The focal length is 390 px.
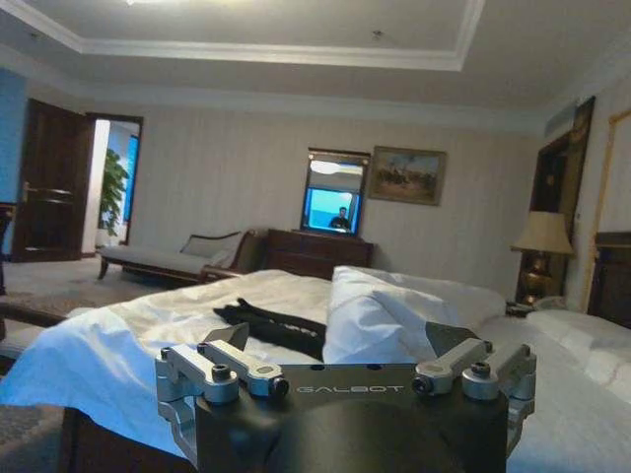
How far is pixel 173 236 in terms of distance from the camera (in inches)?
196.96

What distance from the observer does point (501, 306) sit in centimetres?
222.1

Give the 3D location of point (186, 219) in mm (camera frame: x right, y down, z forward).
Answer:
(-1660, -276, 4960)

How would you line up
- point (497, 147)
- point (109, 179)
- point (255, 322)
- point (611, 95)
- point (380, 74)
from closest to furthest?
point (255, 322) < point (611, 95) < point (380, 74) < point (497, 147) < point (109, 179)

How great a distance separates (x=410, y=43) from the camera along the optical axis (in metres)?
3.26

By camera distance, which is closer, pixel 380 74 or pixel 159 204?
pixel 380 74

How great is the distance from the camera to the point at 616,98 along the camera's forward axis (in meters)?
2.61

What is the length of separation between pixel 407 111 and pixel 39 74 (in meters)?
4.41

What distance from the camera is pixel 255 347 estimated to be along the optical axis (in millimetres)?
1120

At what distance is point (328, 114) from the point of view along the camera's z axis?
4.58m

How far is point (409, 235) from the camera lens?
439.2 centimetres

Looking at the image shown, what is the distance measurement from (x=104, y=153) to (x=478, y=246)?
5.16m

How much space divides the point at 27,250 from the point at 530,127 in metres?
5.96

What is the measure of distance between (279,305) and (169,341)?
0.66m

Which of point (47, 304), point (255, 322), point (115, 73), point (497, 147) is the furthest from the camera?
point (115, 73)

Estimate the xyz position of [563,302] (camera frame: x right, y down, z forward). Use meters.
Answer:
(1.697, 0.422, 2.657)

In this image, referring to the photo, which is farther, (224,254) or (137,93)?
(137,93)

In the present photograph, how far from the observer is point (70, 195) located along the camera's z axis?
201.37 inches

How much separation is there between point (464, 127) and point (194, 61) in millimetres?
2966

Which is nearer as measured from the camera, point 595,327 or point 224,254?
point 595,327

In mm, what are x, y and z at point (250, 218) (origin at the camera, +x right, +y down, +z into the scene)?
(-811, -278, 4786)

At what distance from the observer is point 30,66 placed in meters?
4.54

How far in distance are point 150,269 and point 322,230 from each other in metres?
2.00
